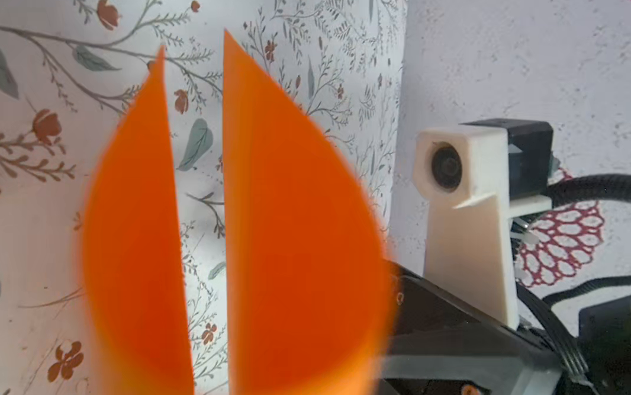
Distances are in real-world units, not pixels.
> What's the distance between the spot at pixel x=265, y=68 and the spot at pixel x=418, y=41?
Around 438 mm, point to point.
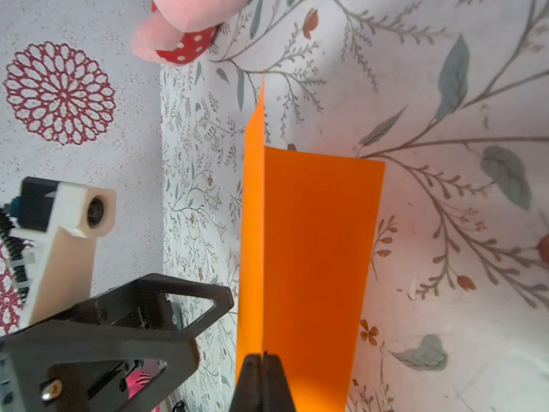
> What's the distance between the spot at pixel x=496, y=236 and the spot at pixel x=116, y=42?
Around 669 mm, point to point.
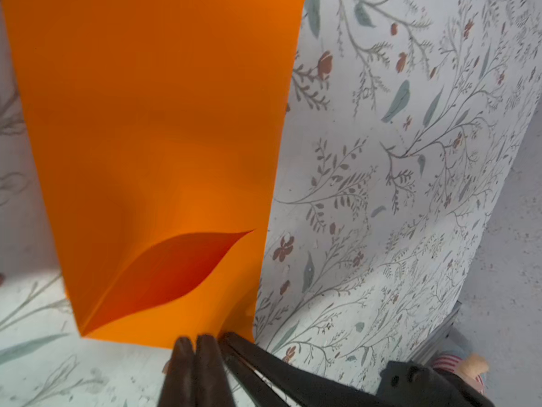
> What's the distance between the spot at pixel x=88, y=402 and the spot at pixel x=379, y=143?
Around 216 mm, point to point.
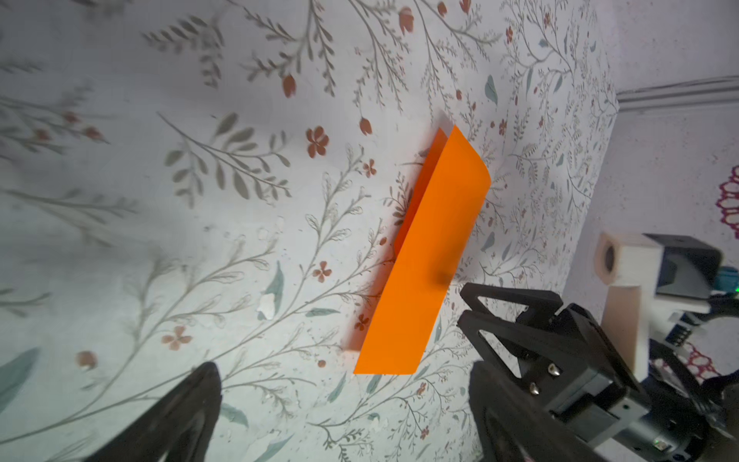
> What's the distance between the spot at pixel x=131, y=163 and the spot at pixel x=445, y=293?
Around 263 mm, point to point.
